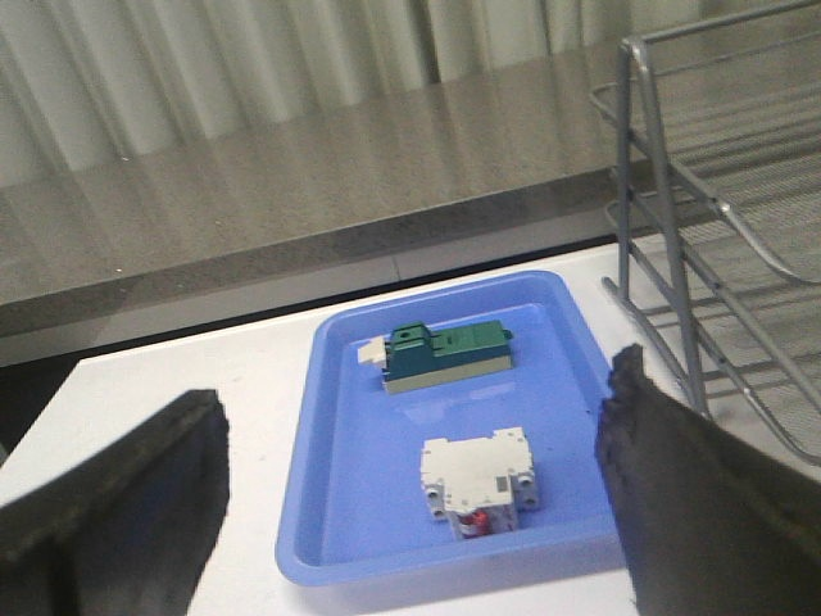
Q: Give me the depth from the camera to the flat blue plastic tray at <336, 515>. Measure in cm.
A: ~47.0 cm
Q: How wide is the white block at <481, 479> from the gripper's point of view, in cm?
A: ~7.4 cm
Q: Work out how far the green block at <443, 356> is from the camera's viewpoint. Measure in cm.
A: ~56.5 cm
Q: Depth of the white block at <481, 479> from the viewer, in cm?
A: ~42.0 cm
